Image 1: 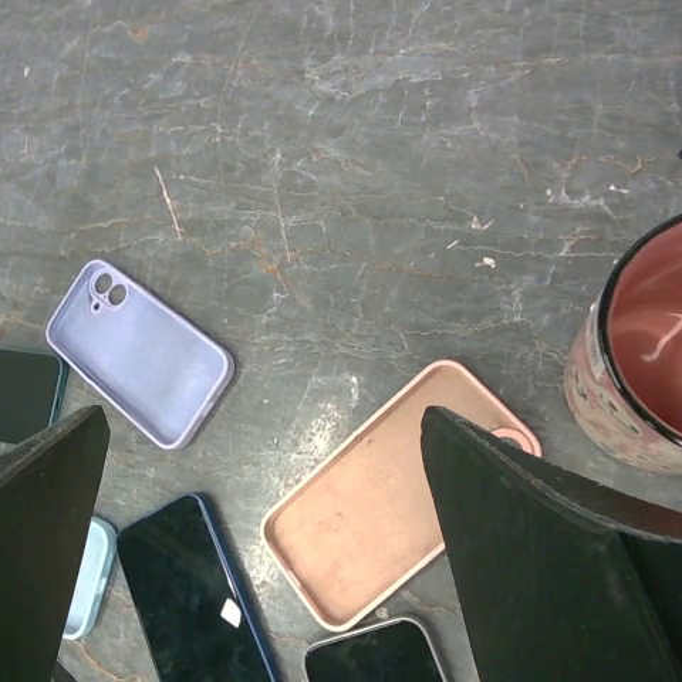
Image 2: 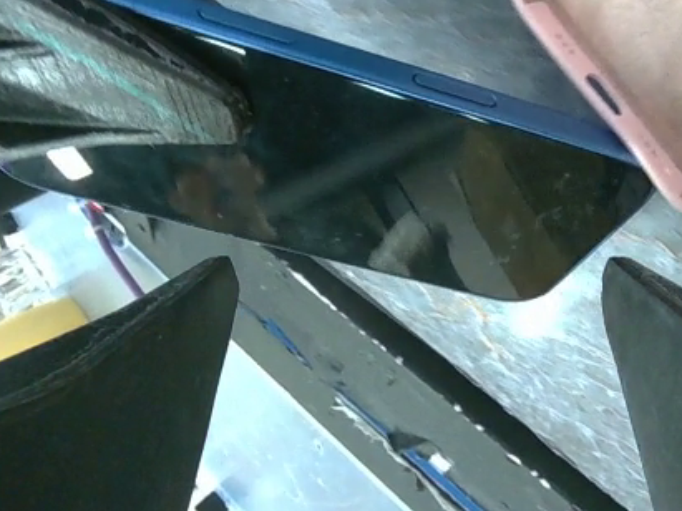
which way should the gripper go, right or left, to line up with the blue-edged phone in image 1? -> left
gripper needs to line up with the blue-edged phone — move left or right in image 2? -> left
